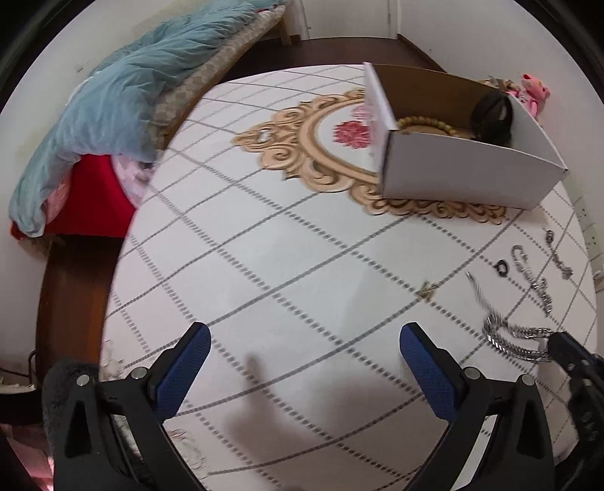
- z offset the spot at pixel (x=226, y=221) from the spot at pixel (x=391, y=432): 8.1 cm
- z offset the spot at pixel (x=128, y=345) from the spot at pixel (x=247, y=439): 3.9 cm
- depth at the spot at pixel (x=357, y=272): 15.8 cm
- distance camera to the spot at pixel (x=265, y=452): 11.7 cm
